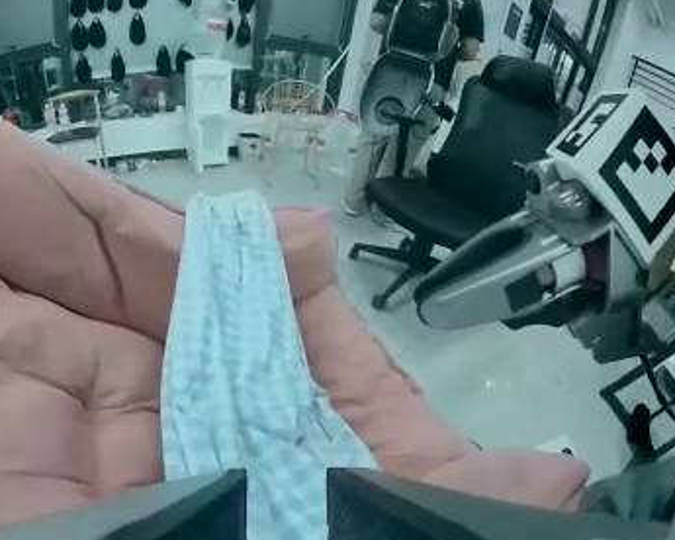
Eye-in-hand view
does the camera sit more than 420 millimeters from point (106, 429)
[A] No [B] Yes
A
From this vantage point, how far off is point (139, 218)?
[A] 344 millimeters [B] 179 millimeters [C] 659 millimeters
A
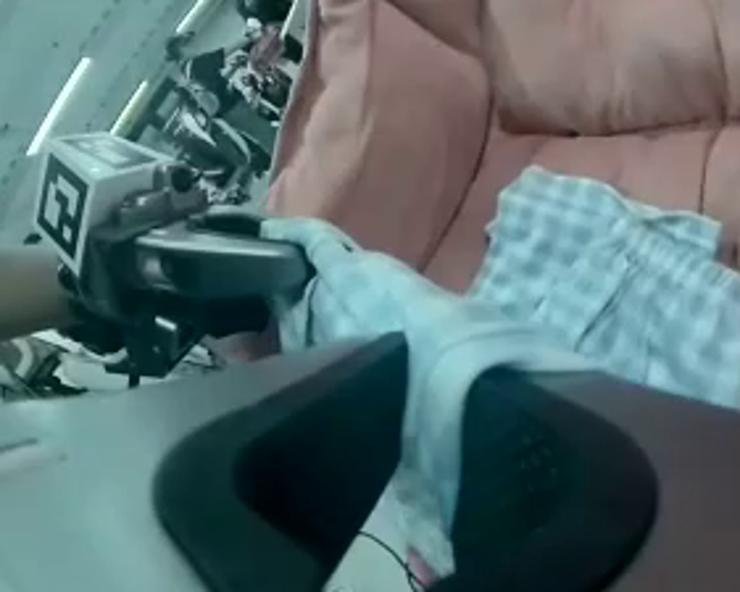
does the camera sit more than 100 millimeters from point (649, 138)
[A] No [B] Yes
B
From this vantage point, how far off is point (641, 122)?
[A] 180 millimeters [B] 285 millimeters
B
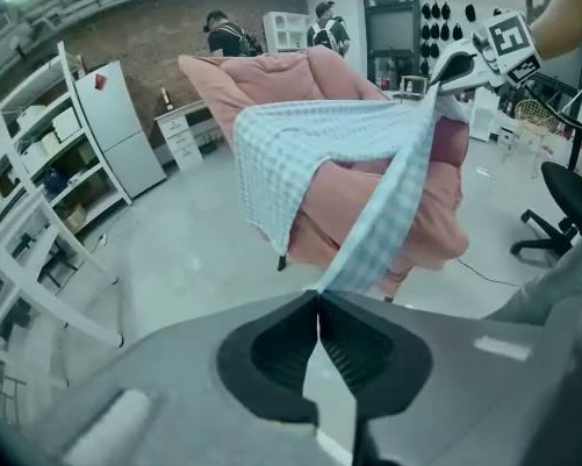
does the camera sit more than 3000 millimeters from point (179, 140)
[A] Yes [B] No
B
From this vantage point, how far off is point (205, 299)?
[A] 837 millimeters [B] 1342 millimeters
A
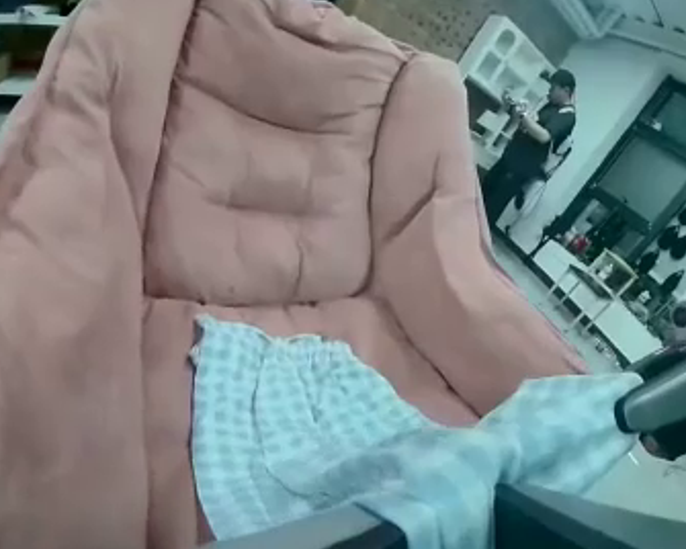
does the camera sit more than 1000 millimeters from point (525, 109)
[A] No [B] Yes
B
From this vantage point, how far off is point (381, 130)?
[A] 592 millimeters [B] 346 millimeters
A
